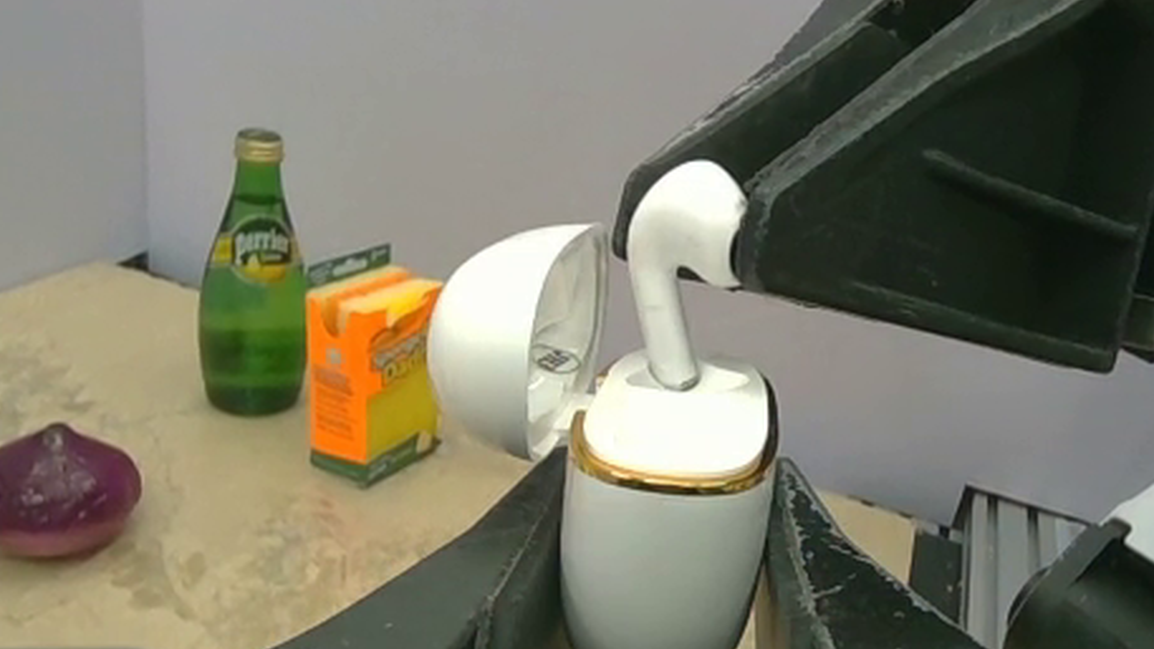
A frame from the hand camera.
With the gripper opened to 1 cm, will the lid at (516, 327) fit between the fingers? No
